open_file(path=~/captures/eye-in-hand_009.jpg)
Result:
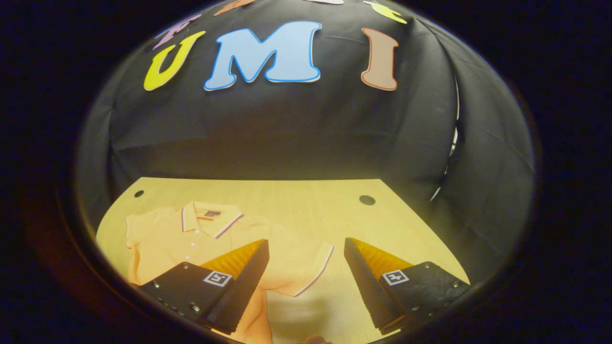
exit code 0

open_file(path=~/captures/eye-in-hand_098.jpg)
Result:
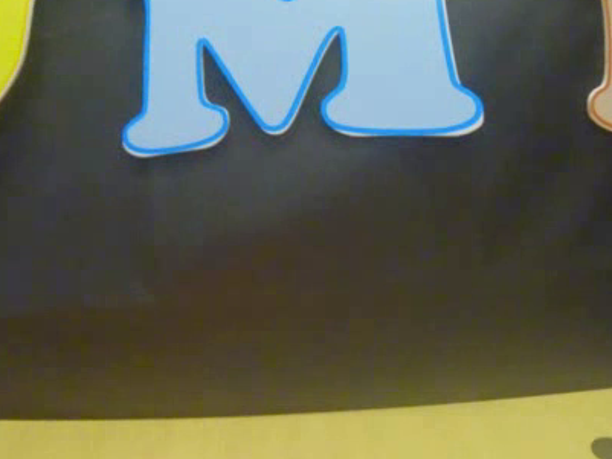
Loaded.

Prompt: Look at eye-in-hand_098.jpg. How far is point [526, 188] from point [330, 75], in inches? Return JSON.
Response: {"estimate_in": 9.4}

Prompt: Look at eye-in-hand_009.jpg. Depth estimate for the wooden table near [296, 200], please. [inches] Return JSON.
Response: {"estimate_in": 17.1}

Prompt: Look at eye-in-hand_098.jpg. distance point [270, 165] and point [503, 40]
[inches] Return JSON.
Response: {"estimate_in": 11.1}

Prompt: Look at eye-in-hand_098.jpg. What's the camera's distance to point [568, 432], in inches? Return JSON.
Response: {"estimate_in": 18.4}

